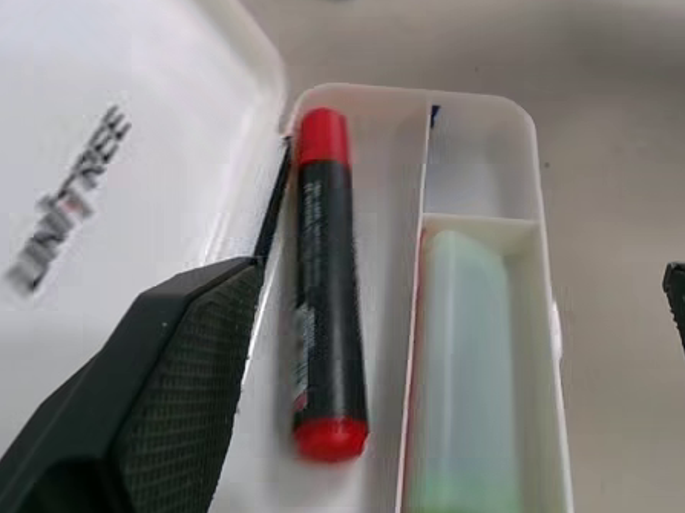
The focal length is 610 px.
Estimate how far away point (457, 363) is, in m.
0.148
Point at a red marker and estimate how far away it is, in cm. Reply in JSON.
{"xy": [328, 397], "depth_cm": 14.1}
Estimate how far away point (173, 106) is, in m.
0.168
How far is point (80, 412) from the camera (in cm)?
6.0
